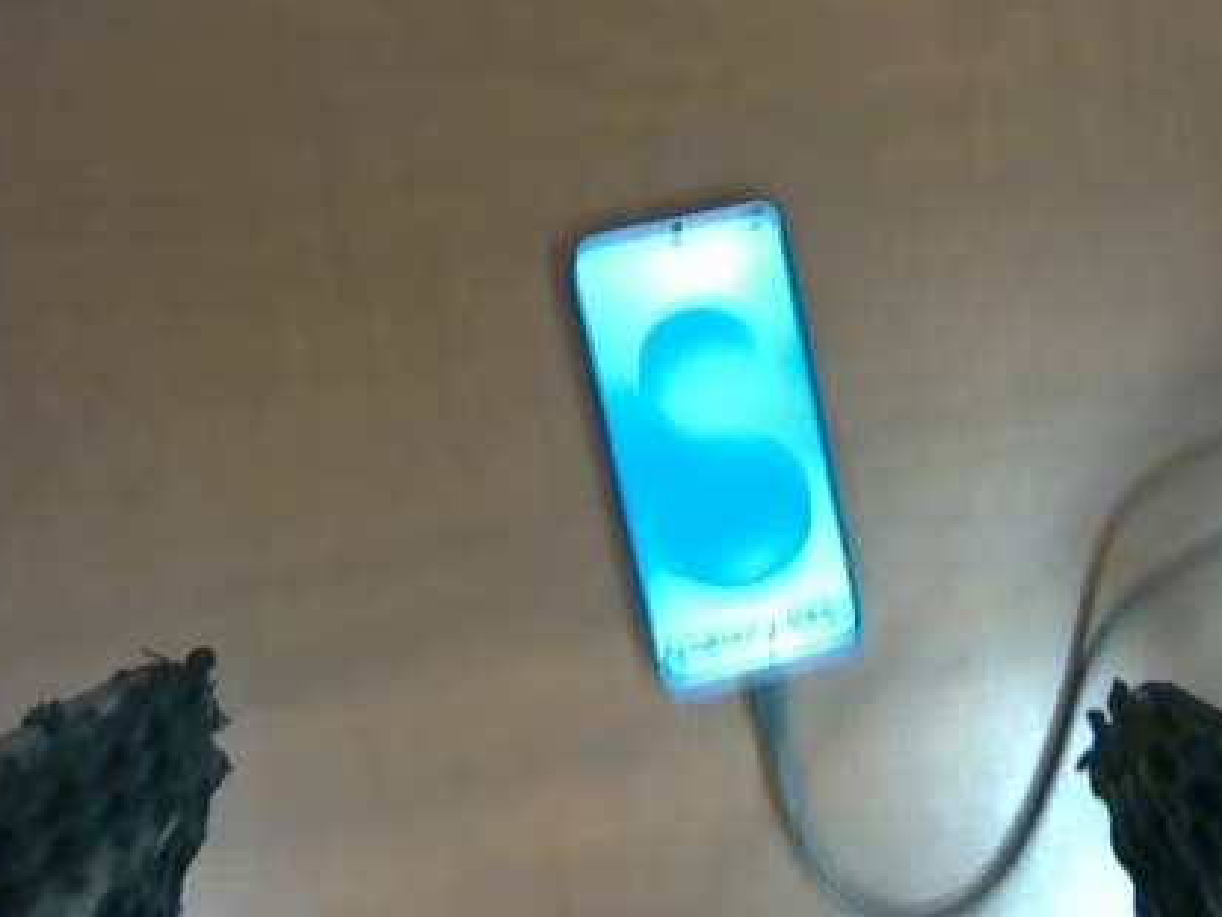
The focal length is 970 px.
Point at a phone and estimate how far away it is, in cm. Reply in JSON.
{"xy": [684, 279], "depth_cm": 32.0}
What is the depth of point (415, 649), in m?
0.32
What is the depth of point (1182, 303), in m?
0.36
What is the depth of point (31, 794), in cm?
7.0
